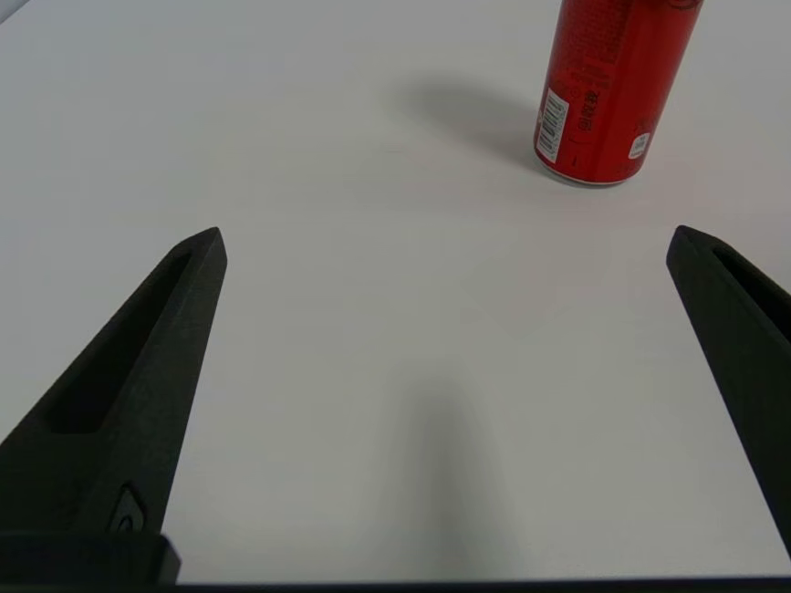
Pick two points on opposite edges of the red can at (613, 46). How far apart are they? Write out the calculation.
Real size ~ 5.5 cm
Edge pixels: (557, 28), (678, 68)
Apparent size = sqrt((678 - 557)**2 + (68 - 28)**2) = 127 px
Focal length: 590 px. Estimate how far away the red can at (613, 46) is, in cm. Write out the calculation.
Distance = focal length * real size / apparent size = 590 * 5.5 / 127 = 25.6 cm
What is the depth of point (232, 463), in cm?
18.1
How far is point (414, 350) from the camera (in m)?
0.215
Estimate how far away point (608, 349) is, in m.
0.219
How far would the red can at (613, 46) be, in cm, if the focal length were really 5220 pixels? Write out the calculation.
Distance = focal length * real size / apparent size = 5220 * 5.5 / 127 = 226.1 cm
